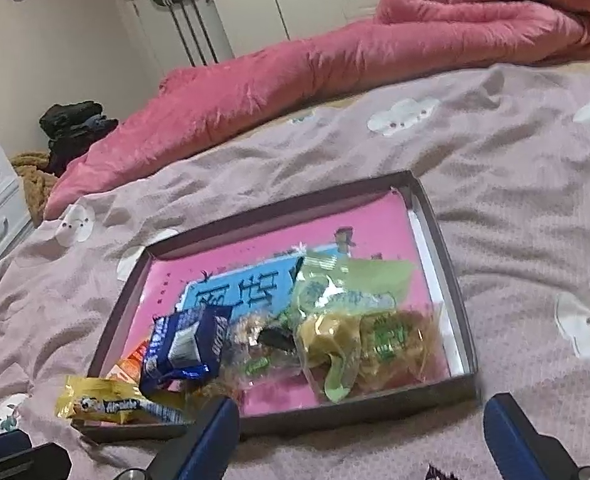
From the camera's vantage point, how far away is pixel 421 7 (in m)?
0.796

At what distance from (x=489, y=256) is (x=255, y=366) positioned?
0.610ft

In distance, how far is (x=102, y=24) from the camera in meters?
2.540

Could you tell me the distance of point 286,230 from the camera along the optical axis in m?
0.388

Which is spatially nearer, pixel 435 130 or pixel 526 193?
pixel 526 193

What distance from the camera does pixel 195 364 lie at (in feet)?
0.765

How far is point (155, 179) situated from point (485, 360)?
572mm

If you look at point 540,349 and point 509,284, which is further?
point 509,284

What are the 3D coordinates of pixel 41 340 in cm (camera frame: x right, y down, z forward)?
(-32.1, 10.6, 39.2)

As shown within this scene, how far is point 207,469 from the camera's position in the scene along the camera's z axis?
0.085 meters

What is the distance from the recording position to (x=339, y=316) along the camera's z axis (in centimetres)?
21.3

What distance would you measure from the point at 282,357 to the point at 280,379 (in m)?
0.028

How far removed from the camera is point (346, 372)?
0.199 metres

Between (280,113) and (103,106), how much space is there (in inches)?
95.27

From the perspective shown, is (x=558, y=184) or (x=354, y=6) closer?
(x=558, y=184)

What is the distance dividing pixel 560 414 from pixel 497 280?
112 mm

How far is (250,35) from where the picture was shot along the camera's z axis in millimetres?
2410

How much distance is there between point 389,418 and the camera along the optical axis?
7.71 inches

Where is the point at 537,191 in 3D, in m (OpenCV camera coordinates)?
(0.197, -0.047, 0.273)

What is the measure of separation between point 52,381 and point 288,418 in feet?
1.047

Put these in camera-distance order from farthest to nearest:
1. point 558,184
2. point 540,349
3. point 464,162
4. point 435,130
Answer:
point 435,130 → point 464,162 → point 558,184 → point 540,349

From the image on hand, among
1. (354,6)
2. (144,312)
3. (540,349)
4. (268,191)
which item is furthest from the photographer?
(354,6)

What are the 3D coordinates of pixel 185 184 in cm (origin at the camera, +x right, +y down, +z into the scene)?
(-16.0, -8.4, 54.5)
